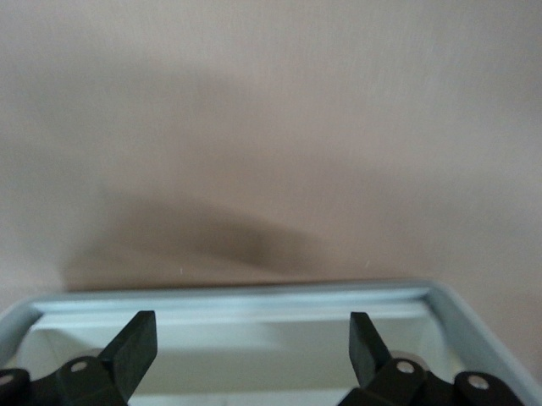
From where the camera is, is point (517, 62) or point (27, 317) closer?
point (517, 62)

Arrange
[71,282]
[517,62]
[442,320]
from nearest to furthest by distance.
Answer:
[517,62]
[442,320]
[71,282]

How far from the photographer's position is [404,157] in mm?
192

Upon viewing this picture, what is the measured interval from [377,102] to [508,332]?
197 mm

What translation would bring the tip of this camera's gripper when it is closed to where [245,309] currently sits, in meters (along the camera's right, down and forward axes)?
(-0.008, 0.003, 0.043)

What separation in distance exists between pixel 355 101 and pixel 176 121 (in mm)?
101

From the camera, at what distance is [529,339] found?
24.0cm

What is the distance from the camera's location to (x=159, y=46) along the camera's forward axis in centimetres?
17.3

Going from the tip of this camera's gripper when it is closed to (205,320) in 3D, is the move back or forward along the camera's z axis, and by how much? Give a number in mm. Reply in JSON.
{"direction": "forward", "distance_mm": 43}

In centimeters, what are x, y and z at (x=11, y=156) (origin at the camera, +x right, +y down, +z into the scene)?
(-15.9, -3.1, 19.7)

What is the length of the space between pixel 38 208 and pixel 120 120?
3.31 inches

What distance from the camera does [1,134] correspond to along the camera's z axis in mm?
192

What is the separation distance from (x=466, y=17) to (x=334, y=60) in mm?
68

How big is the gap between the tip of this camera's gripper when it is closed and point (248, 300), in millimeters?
44

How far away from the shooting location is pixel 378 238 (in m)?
0.212

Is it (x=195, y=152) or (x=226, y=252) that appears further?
(x=226, y=252)

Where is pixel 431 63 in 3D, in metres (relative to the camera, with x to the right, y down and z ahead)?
(0.084, -0.076, 0.173)

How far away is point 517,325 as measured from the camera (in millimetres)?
235

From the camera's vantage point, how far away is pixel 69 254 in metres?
0.221

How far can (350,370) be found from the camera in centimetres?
22.9

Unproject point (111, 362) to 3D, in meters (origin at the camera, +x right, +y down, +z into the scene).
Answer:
(-0.057, 0.055, 0.114)

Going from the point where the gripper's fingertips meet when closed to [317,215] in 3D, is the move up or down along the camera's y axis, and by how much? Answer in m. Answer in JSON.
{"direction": "up", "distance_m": 0.057}

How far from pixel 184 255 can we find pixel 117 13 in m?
0.143

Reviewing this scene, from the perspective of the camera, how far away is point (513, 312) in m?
0.231

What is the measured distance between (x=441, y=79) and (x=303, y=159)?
0.086m

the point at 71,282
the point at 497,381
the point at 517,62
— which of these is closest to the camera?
the point at 497,381
